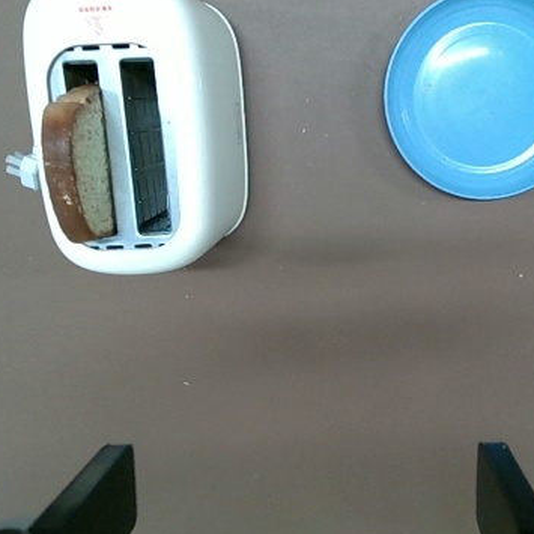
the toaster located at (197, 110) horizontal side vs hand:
left
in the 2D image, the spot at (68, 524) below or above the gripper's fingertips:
below
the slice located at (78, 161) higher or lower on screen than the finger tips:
higher
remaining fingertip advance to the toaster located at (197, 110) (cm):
27
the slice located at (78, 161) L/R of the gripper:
left
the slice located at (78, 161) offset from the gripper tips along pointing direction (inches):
9
